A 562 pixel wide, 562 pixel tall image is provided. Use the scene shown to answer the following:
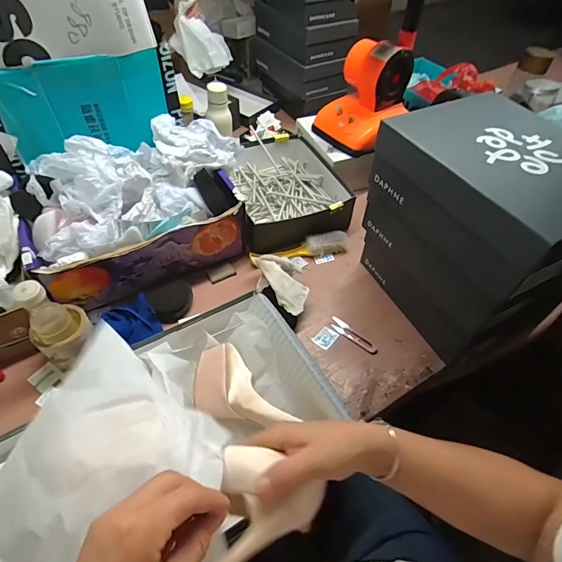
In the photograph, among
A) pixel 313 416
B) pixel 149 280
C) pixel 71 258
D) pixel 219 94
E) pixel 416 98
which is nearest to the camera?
pixel 313 416

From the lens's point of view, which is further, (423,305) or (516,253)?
(423,305)

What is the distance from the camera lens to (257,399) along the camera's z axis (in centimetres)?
55.6

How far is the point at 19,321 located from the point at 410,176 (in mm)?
694

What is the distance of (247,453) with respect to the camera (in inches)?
13.58

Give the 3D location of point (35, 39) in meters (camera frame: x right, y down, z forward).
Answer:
(-0.421, -0.414, 0.636)

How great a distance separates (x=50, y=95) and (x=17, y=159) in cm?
15.1

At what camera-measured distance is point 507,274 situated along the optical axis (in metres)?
0.46

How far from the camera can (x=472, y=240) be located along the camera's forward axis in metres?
0.49

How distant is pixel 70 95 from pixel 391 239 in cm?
66.5

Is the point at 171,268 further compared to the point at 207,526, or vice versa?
the point at 171,268

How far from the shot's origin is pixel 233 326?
646mm

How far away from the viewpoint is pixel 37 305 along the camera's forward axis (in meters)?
0.56

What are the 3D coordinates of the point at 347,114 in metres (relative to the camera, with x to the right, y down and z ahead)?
(0.162, -0.406, 0.907)

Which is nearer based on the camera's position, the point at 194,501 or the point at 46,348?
the point at 194,501

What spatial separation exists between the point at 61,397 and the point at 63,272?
29.1 centimetres

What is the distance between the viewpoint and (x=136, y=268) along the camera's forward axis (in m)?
0.71

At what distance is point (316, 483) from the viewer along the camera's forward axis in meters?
0.33

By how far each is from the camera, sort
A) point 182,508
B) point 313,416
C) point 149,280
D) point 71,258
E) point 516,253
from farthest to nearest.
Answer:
point 149,280 → point 71,258 → point 313,416 → point 516,253 → point 182,508

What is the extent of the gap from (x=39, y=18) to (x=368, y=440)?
2.656 ft

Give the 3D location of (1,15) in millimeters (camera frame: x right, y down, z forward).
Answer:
(-449, -426, 597)

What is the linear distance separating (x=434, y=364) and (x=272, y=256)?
37.3 centimetres

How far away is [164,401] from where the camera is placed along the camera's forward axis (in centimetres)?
40.0
